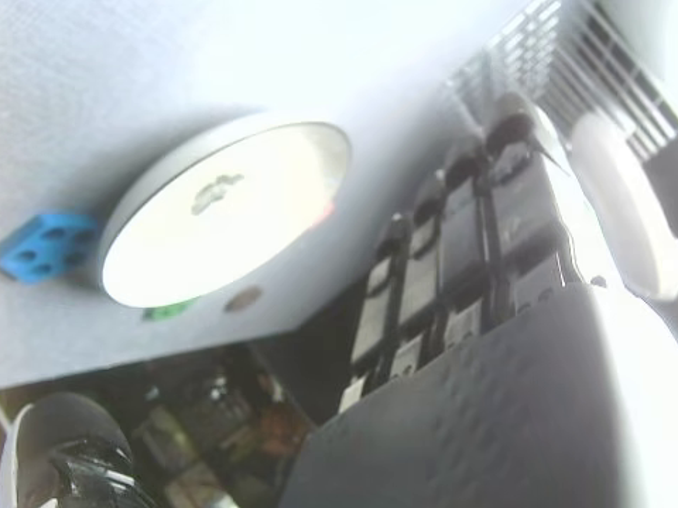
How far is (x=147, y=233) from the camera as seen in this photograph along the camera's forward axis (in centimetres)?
29.1

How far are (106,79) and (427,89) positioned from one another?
0.261 metres

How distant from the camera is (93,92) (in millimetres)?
205

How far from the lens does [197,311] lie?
505 millimetres

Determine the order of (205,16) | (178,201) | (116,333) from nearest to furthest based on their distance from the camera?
(205,16), (178,201), (116,333)

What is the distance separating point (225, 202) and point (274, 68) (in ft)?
0.349

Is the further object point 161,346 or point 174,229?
point 161,346

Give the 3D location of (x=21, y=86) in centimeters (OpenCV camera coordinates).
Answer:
(-11.4, -6.0, 18.3)

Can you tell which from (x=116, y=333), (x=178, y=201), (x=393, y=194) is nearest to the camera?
(x=178, y=201)

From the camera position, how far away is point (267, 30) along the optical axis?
0.761ft

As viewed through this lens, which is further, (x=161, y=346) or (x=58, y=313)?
(x=161, y=346)

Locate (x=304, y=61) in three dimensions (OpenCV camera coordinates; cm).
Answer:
(-1.8, -10.4, 26.9)

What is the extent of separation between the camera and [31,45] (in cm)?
17.1

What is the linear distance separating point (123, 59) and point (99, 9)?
2.6 centimetres

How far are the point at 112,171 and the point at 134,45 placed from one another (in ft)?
0.257

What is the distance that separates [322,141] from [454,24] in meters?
0.128

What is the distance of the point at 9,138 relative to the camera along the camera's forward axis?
7.86 inches

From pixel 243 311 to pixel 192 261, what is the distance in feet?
0.832

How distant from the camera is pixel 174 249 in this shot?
0.333 m

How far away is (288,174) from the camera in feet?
1.116

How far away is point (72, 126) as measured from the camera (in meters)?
0.213

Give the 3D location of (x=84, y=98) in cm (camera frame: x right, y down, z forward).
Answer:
(-10.2, -6.2, 20.4)

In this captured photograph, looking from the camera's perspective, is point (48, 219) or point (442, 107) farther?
point (442, 107)
